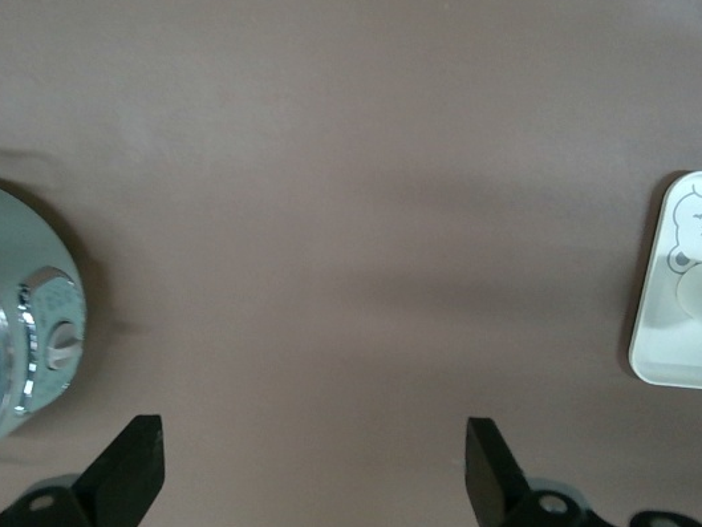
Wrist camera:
(1) For this image, determine the depth of pixel (231, 474). In millimetres, please. Return JSON.
Solution: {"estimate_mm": 549}
(2) Which is closer: pixel (360, 470), pixel (469, 16)? Return JSON.
Solution: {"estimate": "pixel (469, 16)"}
(3) Depth to pixel (518, 264), please. In millimetres, please. Return JSON.
Solution: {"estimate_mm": 517}
